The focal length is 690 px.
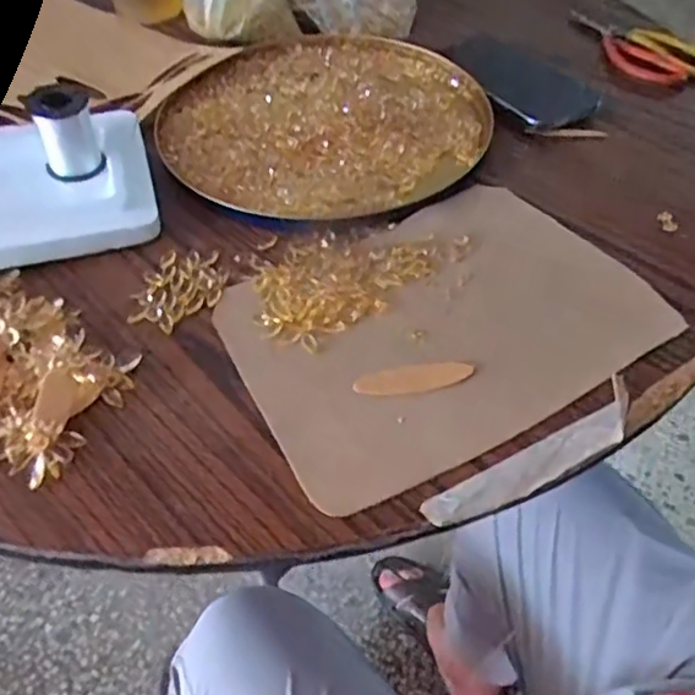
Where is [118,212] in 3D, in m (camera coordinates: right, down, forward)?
(-0.158, -0.093, 0.479)

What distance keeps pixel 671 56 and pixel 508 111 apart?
0.552ft

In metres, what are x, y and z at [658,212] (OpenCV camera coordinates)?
(0.235, -0.102, 0.522)

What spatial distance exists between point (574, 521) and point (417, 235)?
24.7cm

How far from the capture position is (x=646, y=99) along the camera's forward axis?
0.592 meters

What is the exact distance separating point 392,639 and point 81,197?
77.9cm

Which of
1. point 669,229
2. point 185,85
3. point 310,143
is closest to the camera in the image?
point 669,229

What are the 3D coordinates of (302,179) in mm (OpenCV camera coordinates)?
(-34, -129, 532)

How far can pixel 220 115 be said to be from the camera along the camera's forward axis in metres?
0.593

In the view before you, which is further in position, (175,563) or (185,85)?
(185,85)

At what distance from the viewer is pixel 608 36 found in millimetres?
644

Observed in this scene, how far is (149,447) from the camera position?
0.396m

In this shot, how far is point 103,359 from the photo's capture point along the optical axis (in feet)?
1.374

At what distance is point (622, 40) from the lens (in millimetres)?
634

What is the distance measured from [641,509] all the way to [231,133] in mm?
449

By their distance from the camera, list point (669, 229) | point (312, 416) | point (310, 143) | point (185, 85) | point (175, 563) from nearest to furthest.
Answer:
point (175, 563), point (312, 416), point (669, 229), point (310, 143), point (185, 85)

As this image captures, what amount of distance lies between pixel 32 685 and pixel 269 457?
82.1 centimetres

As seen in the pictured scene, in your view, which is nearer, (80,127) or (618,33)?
(80,127)

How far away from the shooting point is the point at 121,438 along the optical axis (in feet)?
1.307

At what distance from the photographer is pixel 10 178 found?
1.780 feet

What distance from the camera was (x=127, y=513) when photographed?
1.205 ft

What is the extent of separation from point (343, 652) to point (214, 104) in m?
0.470
